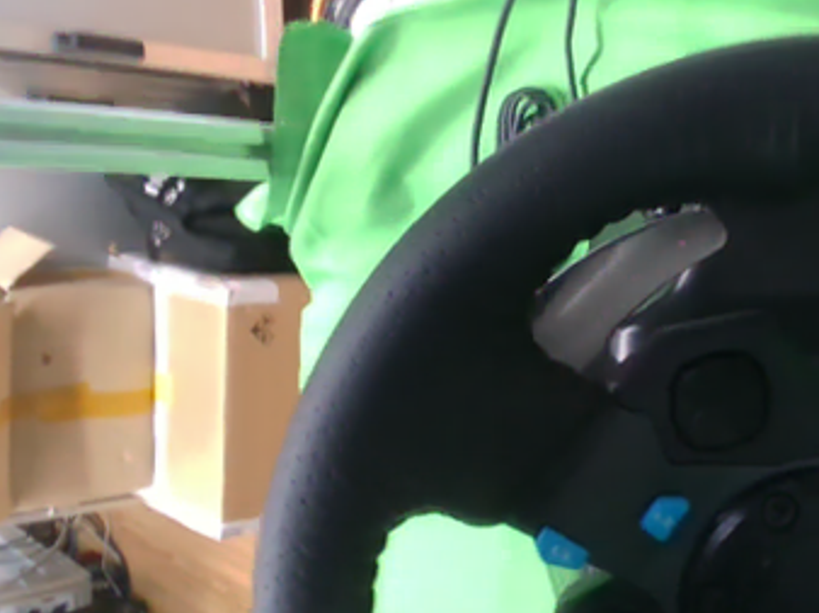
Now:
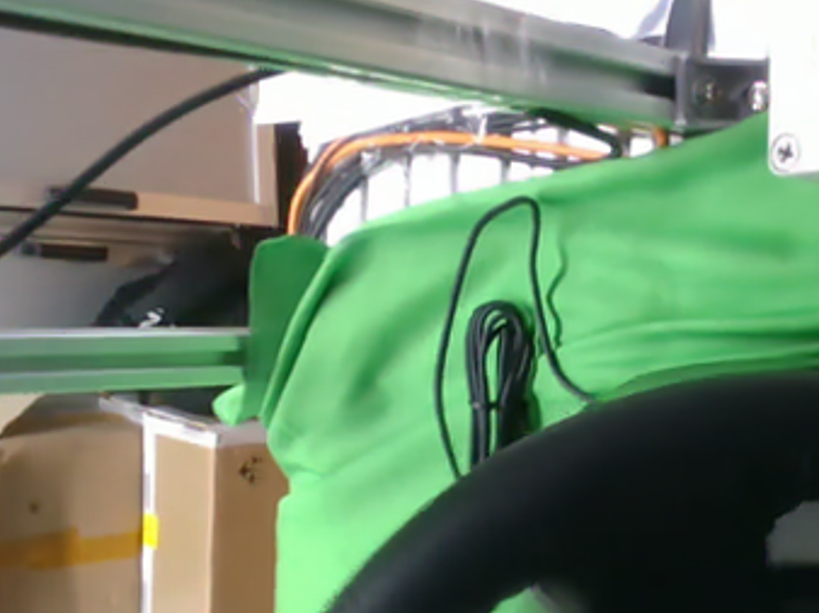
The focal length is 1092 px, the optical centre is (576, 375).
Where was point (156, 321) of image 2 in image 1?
[165, 177]
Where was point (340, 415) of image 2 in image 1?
[366, 215]
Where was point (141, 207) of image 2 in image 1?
[148, 57]
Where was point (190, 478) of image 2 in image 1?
[202, 338]
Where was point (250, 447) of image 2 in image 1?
[262, 305]
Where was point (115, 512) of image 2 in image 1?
[126, 369]
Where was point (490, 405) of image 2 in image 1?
hidden
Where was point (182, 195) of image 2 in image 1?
[189, 46]
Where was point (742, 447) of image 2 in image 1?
[810, 99]
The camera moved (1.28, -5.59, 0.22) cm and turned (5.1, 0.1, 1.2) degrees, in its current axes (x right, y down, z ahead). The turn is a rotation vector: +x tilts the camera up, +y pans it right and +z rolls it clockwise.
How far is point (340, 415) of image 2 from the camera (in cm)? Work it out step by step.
In image 1: (366, 215)
Lens distortion: small
With the camera's turn undone = (366, 215) rotated by (-5.1, -0.1, -1.2) degrees = (364, 318)
Shift in y = 318 - 415 = -97 px
Pixels from centre = 318 - 375 = -57 px
Depth = (focal length * move down - pixels from centre * move ahead) / shift = (1092 * (-5.59) - (-57) * 0.22) / (-97) = (-6104.28 - (-12.54)) / (-97) = -6091.74 / (-97) = 62.8 cm
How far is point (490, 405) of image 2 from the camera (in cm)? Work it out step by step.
In image 1: hidden, so can't triangulate
Depth by eye ≈ 54.4 cm
